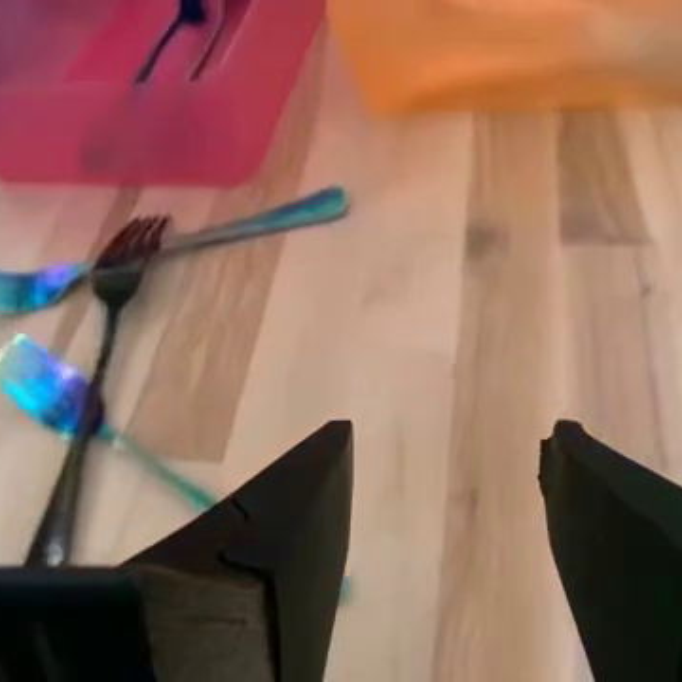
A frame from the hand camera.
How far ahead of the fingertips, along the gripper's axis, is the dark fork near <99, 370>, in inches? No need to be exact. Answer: 6 in
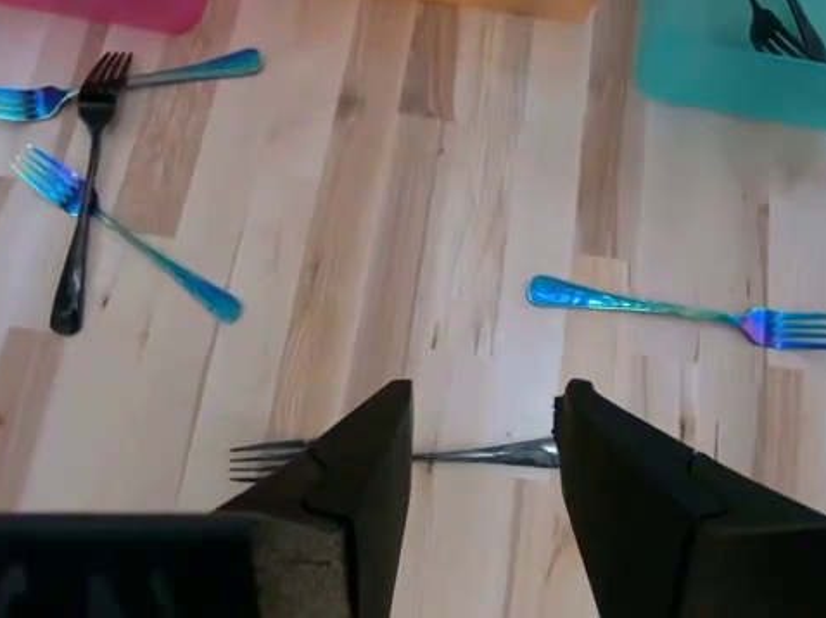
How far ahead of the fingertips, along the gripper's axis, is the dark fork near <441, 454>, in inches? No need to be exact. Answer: 8 in
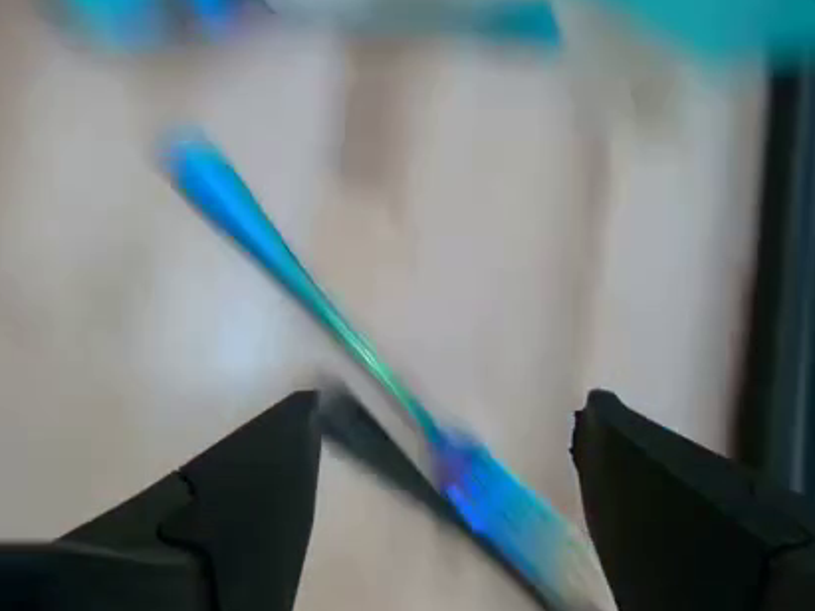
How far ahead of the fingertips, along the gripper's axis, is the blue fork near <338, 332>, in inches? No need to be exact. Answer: 5 in
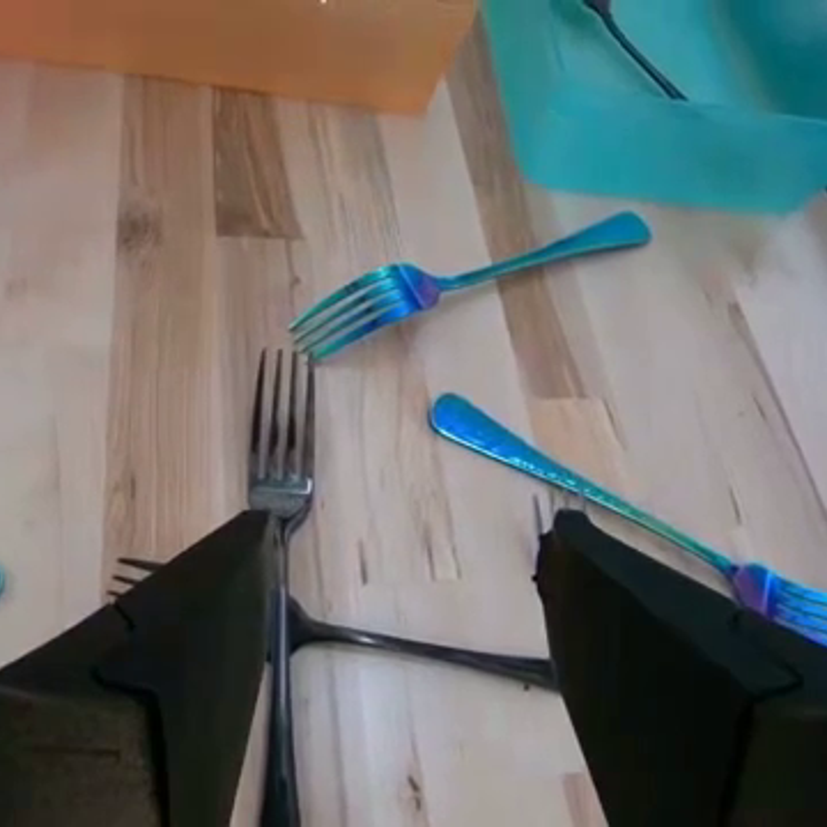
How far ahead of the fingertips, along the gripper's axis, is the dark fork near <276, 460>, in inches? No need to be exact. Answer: 7 in
